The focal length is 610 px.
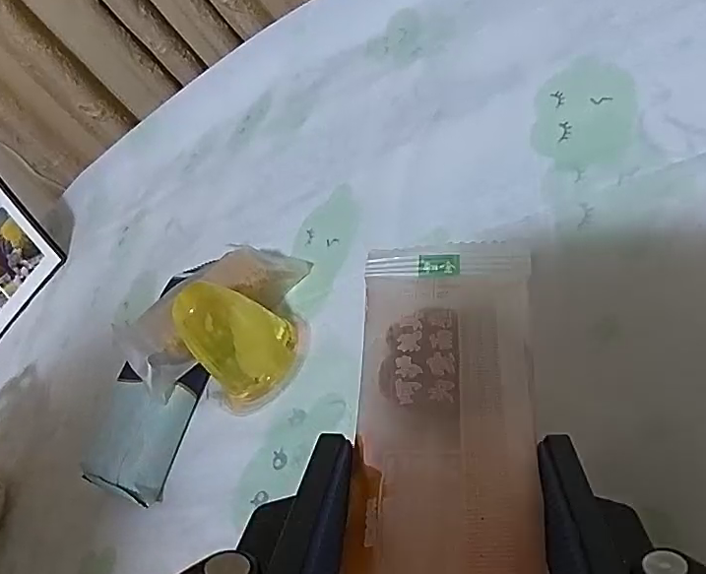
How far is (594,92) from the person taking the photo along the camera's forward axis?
20.6cm

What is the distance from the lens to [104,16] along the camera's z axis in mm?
899

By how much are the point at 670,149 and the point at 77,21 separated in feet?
3.365

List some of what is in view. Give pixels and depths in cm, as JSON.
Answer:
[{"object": "long orange snack bar", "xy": [450, 486], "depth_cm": 11.0}]

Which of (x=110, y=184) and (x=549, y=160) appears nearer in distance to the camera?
(x=549, y=160)

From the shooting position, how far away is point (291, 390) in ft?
0.685

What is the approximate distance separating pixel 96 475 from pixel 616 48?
0.276 m

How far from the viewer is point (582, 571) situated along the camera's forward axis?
74 millimetres

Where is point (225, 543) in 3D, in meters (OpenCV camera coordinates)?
(-0.043, 0.082, 0.181)

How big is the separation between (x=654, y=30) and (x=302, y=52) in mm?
286

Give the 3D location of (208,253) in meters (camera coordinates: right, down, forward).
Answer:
(-0.080, -0.018, 0.328)

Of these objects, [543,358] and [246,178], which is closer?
[543,358]

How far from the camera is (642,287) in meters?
0.143

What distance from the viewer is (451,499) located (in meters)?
0.108

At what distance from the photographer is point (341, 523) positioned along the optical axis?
0.336 ft

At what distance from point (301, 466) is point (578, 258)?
10.4 centimetres

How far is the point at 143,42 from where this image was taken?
936mm

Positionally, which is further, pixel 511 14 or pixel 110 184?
pixel 110 184
